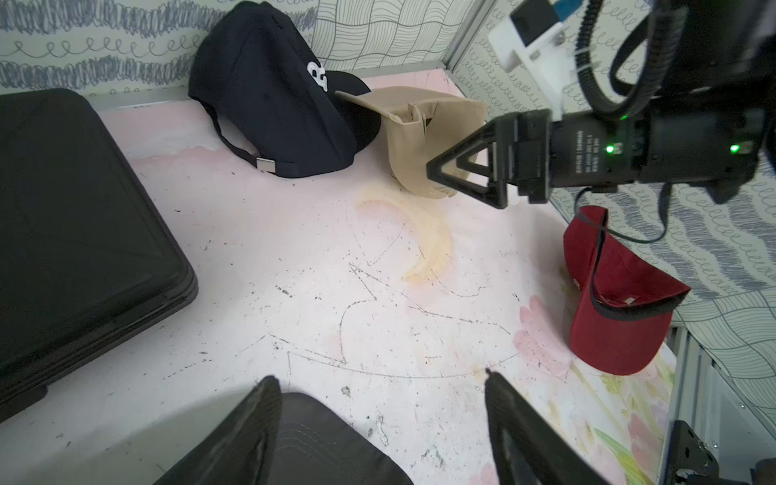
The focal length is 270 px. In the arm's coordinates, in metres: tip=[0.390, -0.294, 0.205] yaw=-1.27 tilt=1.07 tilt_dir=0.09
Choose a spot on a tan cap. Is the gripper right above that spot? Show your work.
Tan cap: at (419, 138)
Going straight down, the gripper lands at: (307, 407)
Error right in the image ≈ 0.068 m
Error up in the image ≈ 0.228 m
Image right, in the arm's axes = (cos(yaw), sin(yaw)) = (cos(-1.27), sin(-1.27)) = (0.296, -0.955)
Image up, in the arm's axes = (-sin(yaw), cos(yaw)) = (0.955, 0.296)
Move = error right × image right + error up × image up = 0.068 × (0.296, -0.955) + 0.228 × (0.955, 0.296) = (0.238, 0.003) m
Target = tip + move = (0.390, -0.294) + (0.238, 0.003) = (0.628, -0.291) m
Length of the move = √(0.238² + 0.003²) = 0.238 m
Lined up (within 0.02 m)? 0.238 ≥ 0.02, so no
